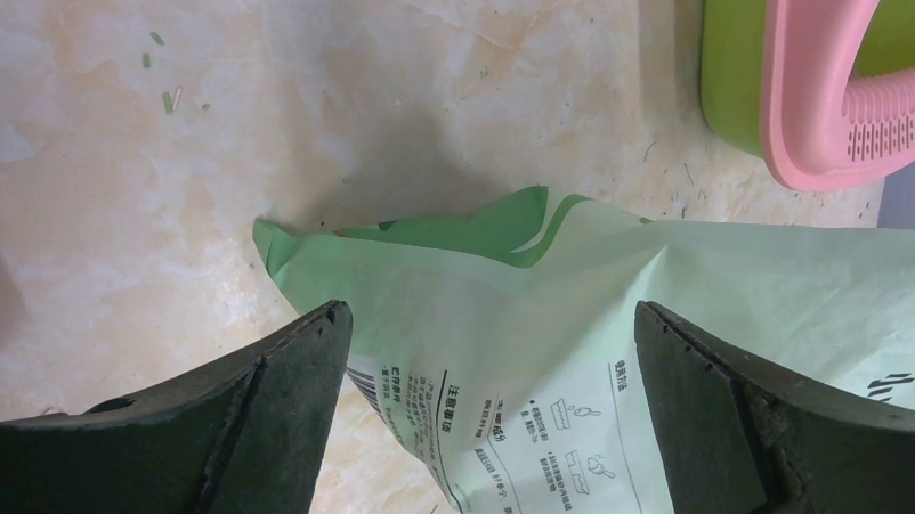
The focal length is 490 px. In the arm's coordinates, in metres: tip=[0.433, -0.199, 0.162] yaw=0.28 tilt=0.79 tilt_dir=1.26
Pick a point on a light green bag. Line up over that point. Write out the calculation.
Light green bag: at (492, 295)
Spot straight below the gripper: (400, 256)
Error right in the image ≈ 0.026 m
Error up in the image ≈ -0.013 m
Image right, in the arm's axes = (cos(yaw), sin(yaw)) = (cos(0.28), sin(0.28)) = (0.961, 0.276)
Image up, in the arm's axes = (-sin(yaw), cos(yaw)) = (-0.276, 0.961)
Move = error right · image right + error up · image up = 0.026 · (0.961, 0.276) + (-0.013) · (-0.276, 0.961) = (0.029, -0.005) m
Goal = tip + move = (0.433, -0.199) + (0.029, -0.005) = (0.462, -0.204) m
Length of the move = √(0.029² + (-0.005)²) = 0.029 m
Lined up before the move (within 0.02 m)? 0.029 ≥ 0.02, so no
